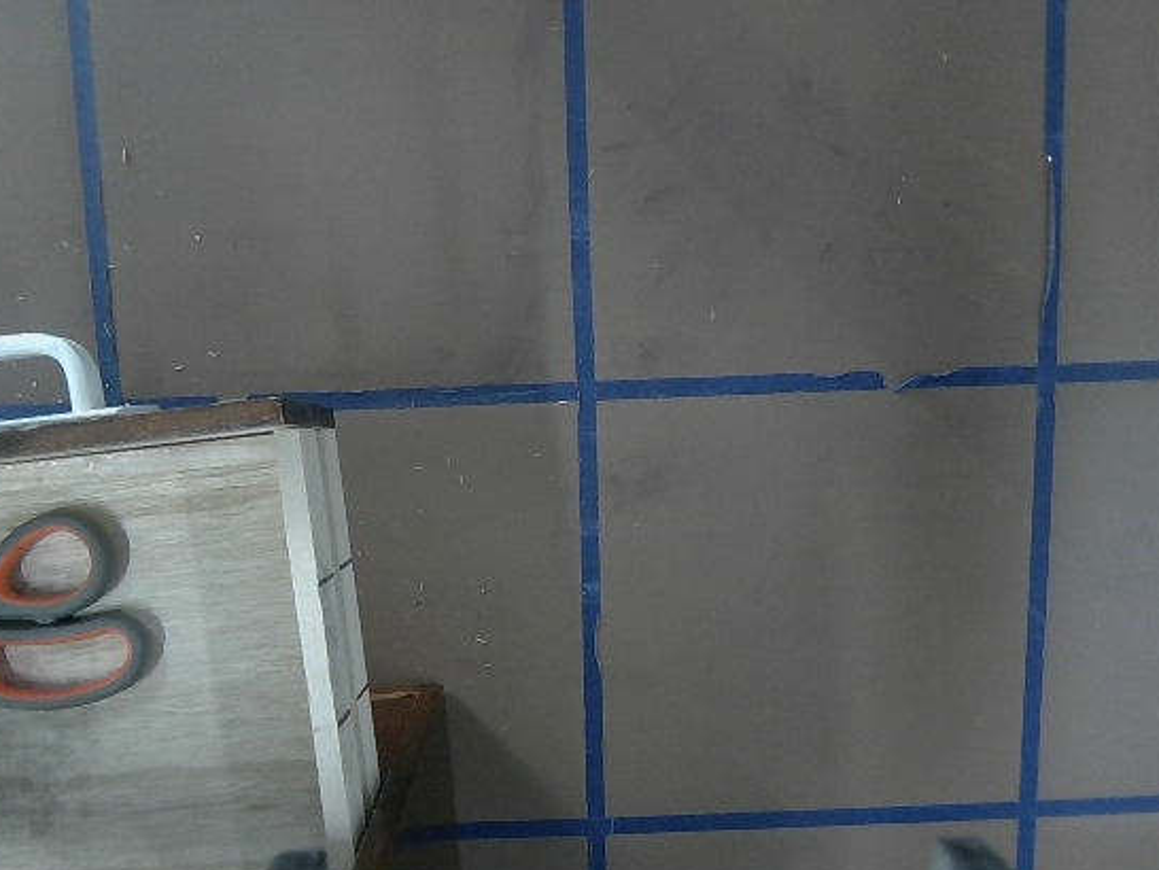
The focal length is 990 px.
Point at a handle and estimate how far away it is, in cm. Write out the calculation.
Position in the image: (75, 663)
Opposite edges: (16, 626), (22, 707)
Span in the image = sqrt((22 - 16)**2 + (707 - 626)**2) = 81 px
Actual span ~ 3.2 cm
Distance from the camera = focal length * actual span / span in the image = 990 * 3.2 / 81 = 39.1 cm
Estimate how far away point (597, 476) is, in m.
0.516
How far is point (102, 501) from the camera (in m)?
0.389
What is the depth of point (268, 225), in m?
0.497
